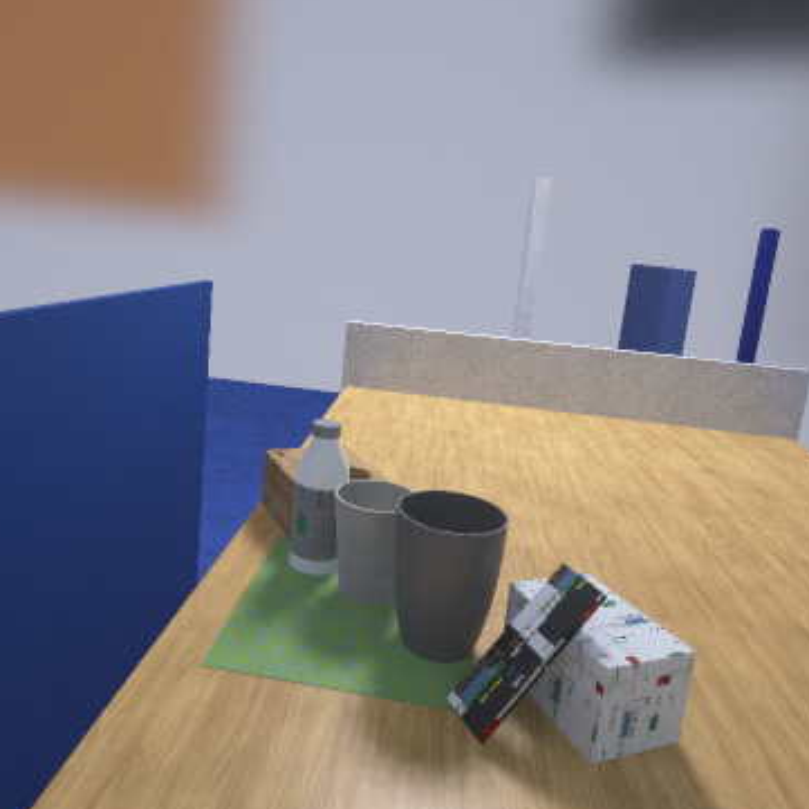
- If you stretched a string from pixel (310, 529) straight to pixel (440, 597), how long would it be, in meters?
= 0.19
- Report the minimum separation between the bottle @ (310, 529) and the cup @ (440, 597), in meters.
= 0.10
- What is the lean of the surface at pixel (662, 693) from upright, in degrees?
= 0
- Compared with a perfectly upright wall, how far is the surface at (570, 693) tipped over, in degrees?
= 0
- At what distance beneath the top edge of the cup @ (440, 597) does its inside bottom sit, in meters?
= 0.12
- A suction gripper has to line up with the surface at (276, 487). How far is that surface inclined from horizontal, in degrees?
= 90
